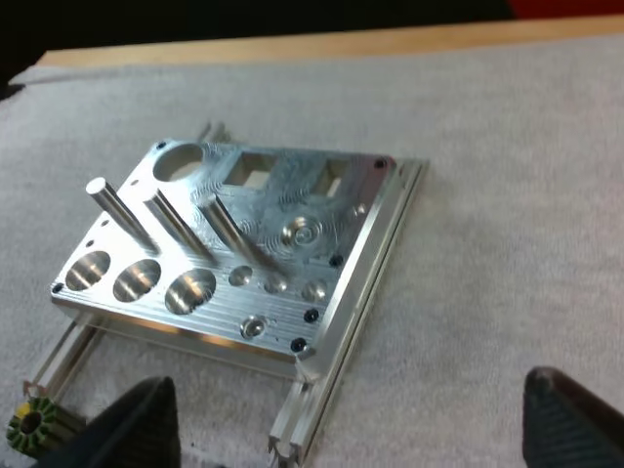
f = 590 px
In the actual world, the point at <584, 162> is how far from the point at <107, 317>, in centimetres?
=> 39.4
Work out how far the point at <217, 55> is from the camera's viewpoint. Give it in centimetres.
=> 76.2
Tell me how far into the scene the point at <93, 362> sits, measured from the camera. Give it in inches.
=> 19.7
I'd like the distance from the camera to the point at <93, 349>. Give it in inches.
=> 20.0
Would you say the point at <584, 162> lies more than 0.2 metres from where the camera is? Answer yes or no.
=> yes
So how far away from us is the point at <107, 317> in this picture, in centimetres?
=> 46.2
